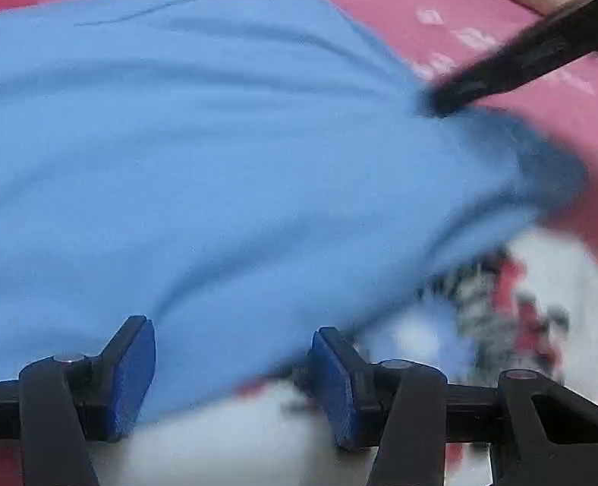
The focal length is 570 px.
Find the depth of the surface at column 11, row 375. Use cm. ~13.5 cm
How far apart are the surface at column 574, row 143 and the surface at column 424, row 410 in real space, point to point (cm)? ~30.9 cm
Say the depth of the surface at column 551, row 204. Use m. ~0.272 m
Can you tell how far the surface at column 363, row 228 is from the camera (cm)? ~22.2 cm
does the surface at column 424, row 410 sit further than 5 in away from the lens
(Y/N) N
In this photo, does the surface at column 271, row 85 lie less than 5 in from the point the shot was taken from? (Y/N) N
